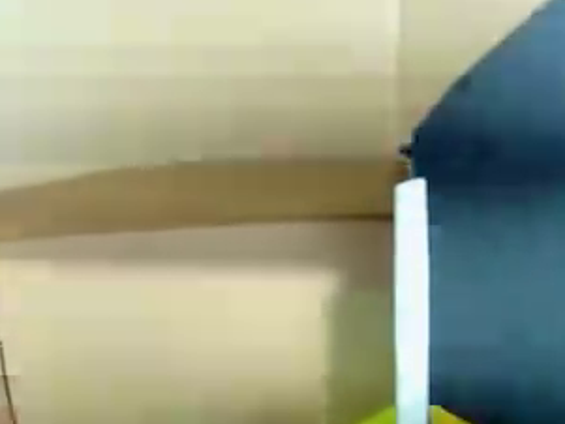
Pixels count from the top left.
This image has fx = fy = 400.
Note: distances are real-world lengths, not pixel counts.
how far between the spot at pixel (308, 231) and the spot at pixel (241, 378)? 50 mm
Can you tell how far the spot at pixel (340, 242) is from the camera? 111 mm
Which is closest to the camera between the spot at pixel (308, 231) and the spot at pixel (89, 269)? The spot at pixel (308, 231)
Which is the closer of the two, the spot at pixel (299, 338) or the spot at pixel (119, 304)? The spot at pixel (299, 338)
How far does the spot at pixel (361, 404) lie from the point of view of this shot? 102 mm
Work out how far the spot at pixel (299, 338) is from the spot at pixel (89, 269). 89 mm
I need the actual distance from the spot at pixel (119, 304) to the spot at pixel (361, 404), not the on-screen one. 91 mm
